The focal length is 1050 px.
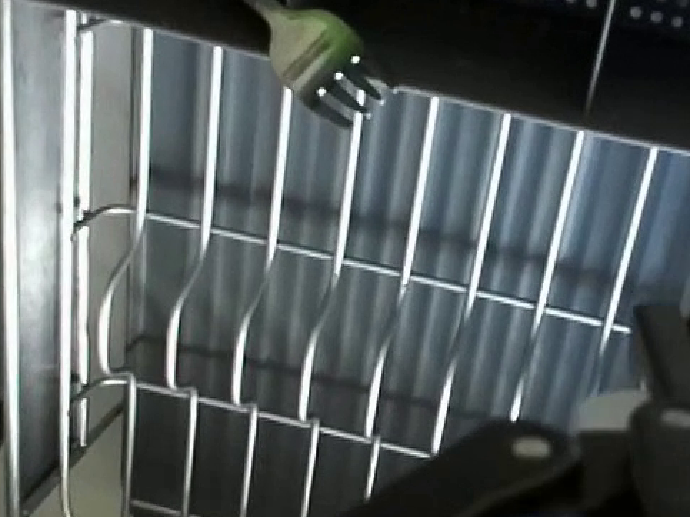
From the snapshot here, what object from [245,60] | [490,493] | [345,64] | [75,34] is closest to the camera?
[490,493]

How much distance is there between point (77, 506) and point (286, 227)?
197 mm

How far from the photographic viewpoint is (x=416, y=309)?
18.64 inches

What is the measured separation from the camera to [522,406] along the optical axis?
0.477 meters

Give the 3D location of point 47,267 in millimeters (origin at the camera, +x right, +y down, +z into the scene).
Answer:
(-123, 4, 465)

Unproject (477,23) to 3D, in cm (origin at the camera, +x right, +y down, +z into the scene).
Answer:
(4.5, -7.9, 34.9)

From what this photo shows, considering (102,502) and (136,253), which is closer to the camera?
(136,253)

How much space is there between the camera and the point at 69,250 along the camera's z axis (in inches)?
18.53

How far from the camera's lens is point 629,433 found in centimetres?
12.2

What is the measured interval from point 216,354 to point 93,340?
0.187 feet

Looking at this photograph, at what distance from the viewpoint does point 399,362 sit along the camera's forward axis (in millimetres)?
486

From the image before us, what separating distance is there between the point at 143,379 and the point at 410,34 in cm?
25.7

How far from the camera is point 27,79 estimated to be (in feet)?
1.340

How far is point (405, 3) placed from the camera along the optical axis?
35.8 centimetres

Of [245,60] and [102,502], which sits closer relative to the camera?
[245,60]

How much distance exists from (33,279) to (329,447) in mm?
157

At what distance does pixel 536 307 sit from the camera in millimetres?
453

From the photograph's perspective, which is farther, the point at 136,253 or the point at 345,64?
the point at 136,253

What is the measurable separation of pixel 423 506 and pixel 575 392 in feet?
1.221

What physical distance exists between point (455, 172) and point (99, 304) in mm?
179

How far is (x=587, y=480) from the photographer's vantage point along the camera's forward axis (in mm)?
120

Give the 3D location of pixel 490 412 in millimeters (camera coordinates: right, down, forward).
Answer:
(68, 71, 482)

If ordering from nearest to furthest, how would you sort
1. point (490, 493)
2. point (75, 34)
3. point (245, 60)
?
point (490, 493)
point (75, 34)
point (245, 60)
